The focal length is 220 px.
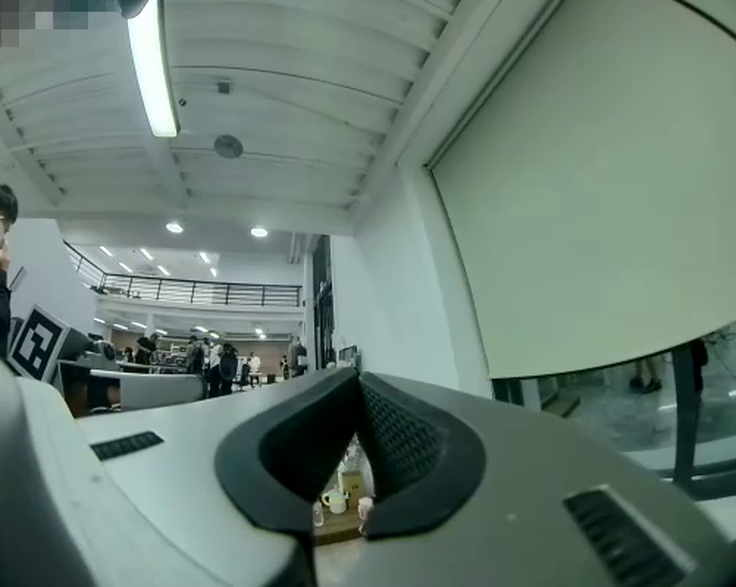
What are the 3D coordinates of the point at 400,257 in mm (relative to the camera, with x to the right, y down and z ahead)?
(222, -244, 1495)

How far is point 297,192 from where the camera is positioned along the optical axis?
1895mm

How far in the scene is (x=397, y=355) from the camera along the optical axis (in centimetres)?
153.7

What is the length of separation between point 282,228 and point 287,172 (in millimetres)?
583

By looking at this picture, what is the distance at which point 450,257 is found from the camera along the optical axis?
122.5 centimetres

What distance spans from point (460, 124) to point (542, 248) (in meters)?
0.889

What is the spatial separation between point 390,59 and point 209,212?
1961 mm

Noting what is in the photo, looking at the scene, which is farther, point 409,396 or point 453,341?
point 453,341

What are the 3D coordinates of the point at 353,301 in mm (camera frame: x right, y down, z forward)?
(-159, 90, 2406)

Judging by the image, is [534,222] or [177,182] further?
[177,182]

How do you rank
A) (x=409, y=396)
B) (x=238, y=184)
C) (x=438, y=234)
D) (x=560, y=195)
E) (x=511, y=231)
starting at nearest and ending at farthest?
(x=409, y=396) → (x=560, y=195) → (x=511, y=231) → (x=438, y=234) → (x=238, y=184)

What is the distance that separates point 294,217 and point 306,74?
1.332 metres

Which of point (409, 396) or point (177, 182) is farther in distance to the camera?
point (177, 182)

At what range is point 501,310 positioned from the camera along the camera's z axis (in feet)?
3.248

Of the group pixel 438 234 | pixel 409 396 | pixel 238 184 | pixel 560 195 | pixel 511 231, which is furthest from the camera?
pixel 238 184

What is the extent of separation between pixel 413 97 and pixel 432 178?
0.559 metres

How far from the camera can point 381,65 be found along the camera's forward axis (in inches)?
35.29

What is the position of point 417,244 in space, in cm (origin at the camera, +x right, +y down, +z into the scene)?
(30.4, -29.4, 130.2)

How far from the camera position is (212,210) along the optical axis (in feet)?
5.705

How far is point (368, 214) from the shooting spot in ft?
6.648

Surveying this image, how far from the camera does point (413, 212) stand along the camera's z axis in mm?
1324

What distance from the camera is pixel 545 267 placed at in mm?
773

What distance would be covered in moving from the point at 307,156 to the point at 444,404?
1880 mm
